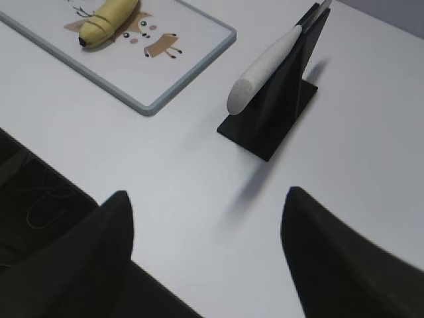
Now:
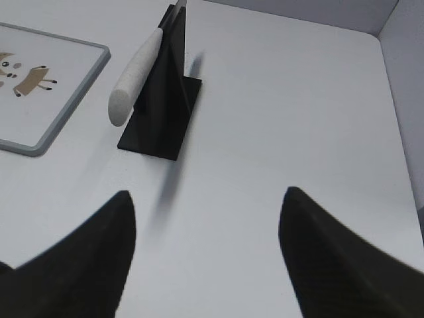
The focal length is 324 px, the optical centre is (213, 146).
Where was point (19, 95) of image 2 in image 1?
[147, 55]
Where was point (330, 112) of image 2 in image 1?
out of view
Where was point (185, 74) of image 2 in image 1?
[303, 77]
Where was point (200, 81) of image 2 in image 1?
[316, 88]
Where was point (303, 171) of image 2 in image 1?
[401, 219]
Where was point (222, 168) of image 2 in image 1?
[312, 185]
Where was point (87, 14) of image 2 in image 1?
out of view
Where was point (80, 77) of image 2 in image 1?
[203, 53]
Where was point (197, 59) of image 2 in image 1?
[319, 65]
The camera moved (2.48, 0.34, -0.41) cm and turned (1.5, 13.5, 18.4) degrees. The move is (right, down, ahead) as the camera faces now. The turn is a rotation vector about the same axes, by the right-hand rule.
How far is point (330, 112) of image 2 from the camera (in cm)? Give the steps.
Same point in image 1: out of view, so can't triangulate
Depth by eye ≈ 49.0 cm
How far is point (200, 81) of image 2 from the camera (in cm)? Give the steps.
Same point in image 1: (316, 88)
Lens distortion: small
Corrected for the turn = (316, 88) rotated by (-1.5, -13.5, -18.4) degrees = (216, 82)
Disparity in x = 216 − 200 = 16 px
Pixels from centre = 216 − 213 = 3 px
Depth = (focal length × move right − pixels from centre × move ahead) ÷ disparity = (324 × 2.48 − 3 × (-0.41)) ÷ 16 = (803.52 − (-1.23)) ÷ 16 = 804.75 ÷ 16 = 50.3 cm
